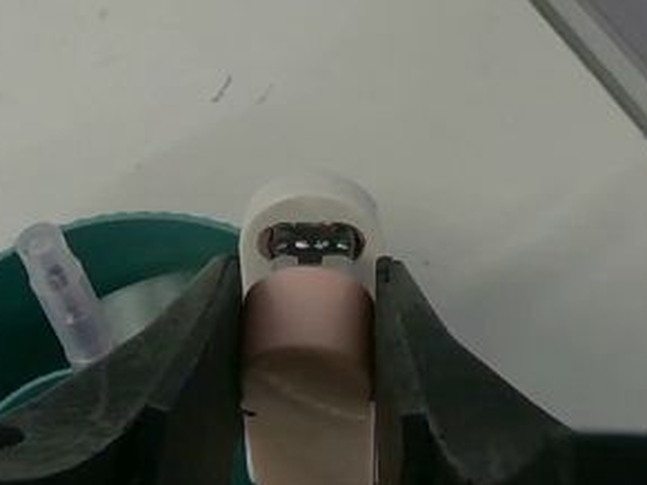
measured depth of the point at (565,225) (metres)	0.32
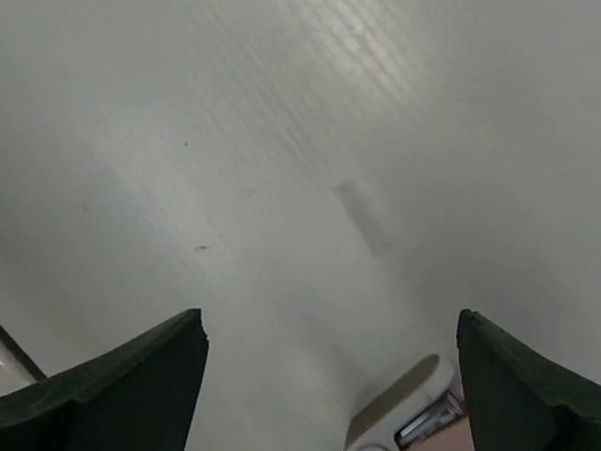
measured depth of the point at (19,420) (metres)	0.07
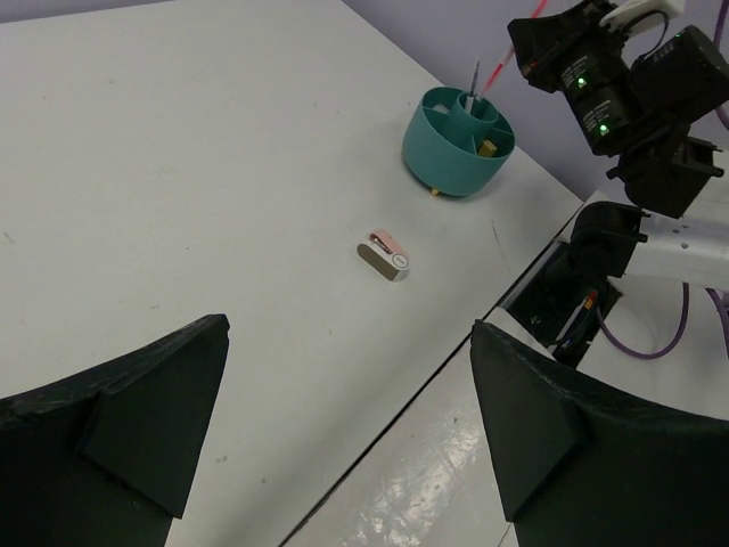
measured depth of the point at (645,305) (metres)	0.69
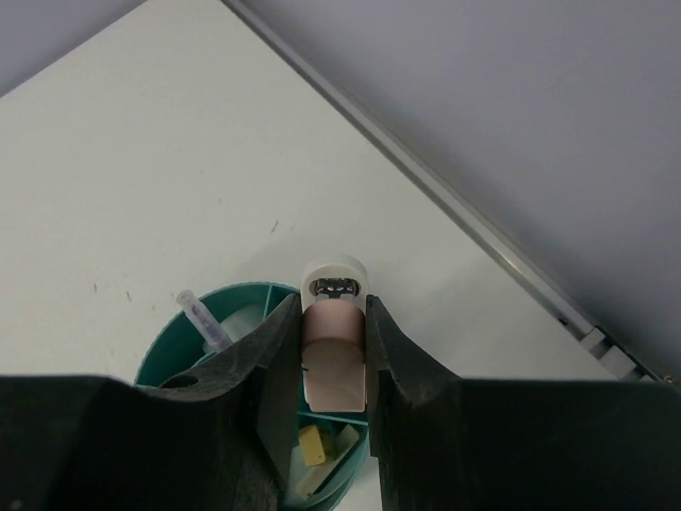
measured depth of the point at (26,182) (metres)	0.44
